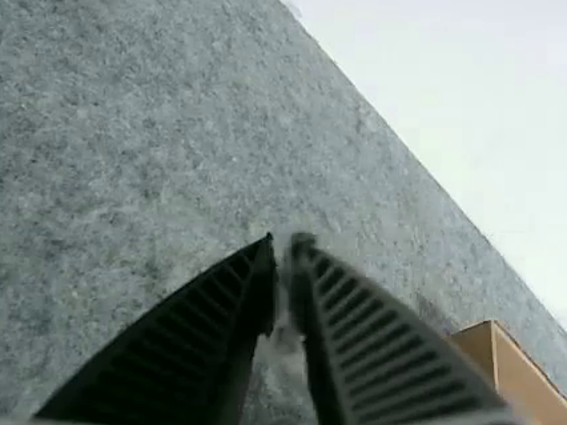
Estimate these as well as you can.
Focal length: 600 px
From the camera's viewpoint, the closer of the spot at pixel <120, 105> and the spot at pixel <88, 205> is the spot at pixel <88, 205>.
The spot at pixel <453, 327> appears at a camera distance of 42 cm.
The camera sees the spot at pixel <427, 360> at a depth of 9 cm.
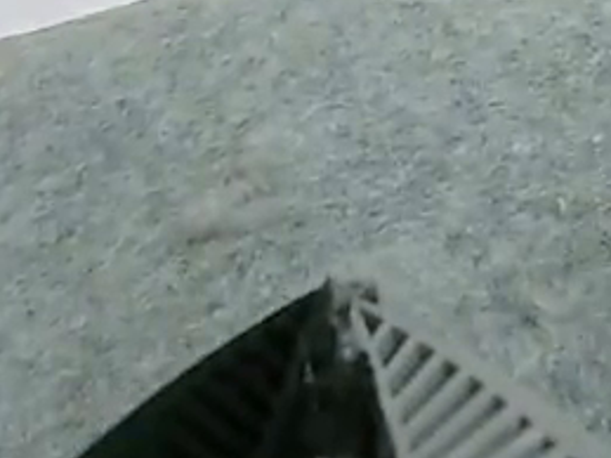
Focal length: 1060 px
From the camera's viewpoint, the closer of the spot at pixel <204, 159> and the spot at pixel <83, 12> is the spot at pixel <204, 159>.
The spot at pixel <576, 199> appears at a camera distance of 35 cm.
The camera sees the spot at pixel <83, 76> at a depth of 51 cm.
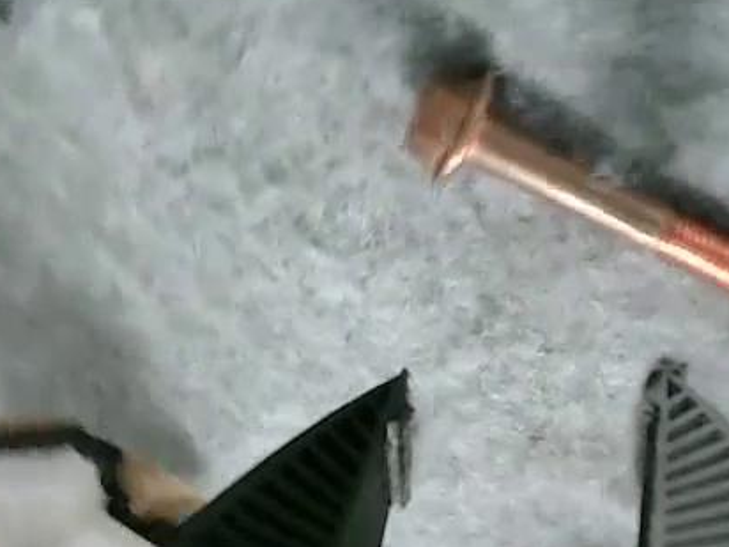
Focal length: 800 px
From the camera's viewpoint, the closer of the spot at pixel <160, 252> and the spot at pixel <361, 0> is the spot at pixel <361, 0>.
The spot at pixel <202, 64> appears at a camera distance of 15 cm.
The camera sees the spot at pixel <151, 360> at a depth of 21 cm.
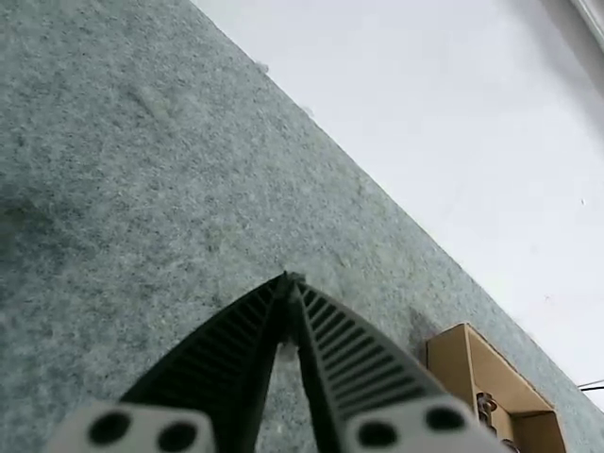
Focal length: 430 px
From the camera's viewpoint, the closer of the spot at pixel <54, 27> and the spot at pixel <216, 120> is the spot at pixel <54, 27>.
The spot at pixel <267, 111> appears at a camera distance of 39 cm.
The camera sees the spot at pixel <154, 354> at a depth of 20 cm.
